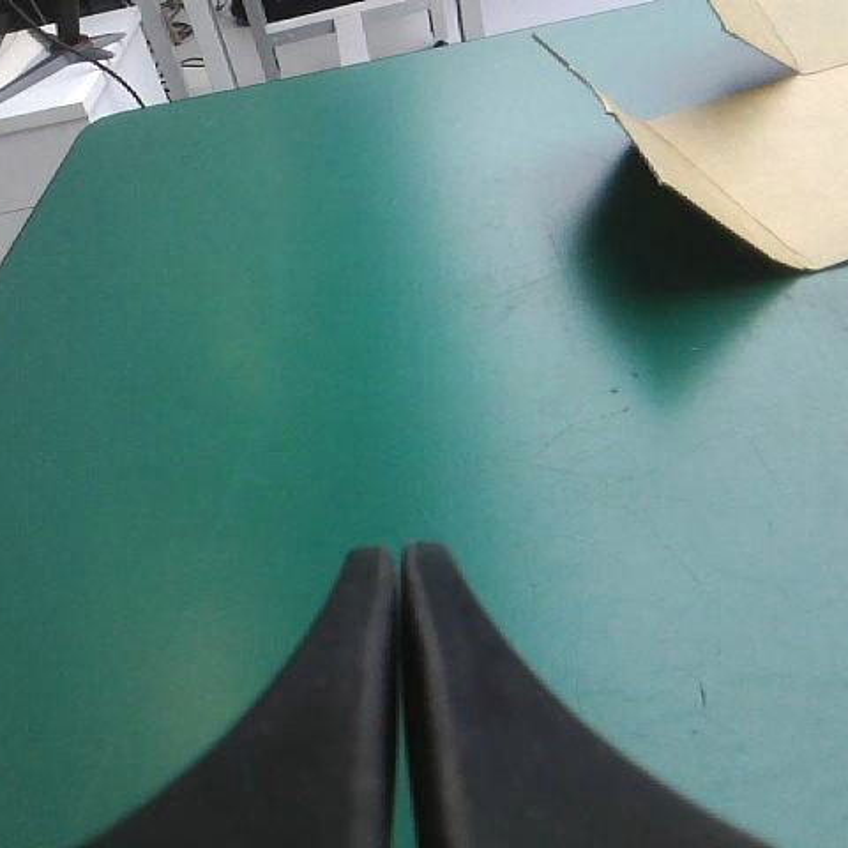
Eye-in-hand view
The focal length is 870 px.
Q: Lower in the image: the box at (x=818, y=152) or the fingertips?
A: The fingertips
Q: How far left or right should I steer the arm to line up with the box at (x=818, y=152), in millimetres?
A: Right by 229 mm
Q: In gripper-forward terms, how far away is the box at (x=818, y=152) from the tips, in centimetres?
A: 37.6 cm
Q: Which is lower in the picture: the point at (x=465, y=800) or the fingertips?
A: The point at (x=465, y=800)
